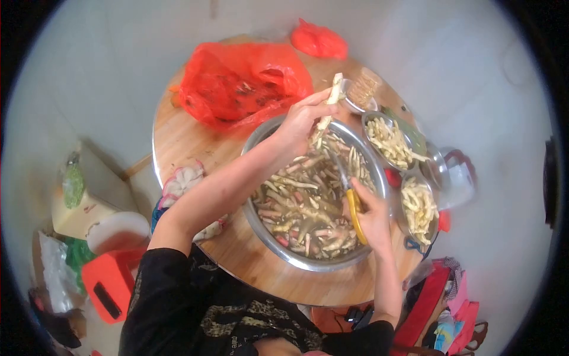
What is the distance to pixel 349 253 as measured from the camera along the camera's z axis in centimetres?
35.1

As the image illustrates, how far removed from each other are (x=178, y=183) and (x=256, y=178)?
212mm

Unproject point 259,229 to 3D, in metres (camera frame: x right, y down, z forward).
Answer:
(-0.033, 0.084, 0.316)

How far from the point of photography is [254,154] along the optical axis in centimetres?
28.4

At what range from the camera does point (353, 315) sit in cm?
67.1

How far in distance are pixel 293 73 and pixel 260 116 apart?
0.143 meters

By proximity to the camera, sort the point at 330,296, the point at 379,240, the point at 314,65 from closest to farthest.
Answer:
the point at 379,240 → the point at 330,296 → the point at 314,65

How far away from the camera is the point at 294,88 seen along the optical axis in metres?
0.397

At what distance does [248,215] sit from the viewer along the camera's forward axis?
1.050 feet

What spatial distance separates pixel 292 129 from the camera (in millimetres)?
282

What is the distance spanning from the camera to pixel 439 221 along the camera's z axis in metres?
0.929

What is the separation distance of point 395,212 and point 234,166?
1.832ft

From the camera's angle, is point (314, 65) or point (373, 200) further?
point (314, 65)

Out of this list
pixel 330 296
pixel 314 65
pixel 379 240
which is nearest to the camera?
pixel 379 240

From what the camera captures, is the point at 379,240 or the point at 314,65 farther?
the point at 314,65

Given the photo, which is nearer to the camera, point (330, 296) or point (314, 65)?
point (330, 296)

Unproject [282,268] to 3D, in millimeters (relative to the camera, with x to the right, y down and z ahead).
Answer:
(9, 203, 396)

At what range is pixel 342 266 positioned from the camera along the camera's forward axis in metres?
0.318

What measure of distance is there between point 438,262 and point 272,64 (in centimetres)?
194.9

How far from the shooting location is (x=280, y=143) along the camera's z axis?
11.15 inches

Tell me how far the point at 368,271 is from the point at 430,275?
1.491 meters

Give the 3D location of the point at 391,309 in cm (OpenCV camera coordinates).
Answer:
(25.4, 28.6, 27.3)

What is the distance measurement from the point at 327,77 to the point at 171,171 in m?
0.770
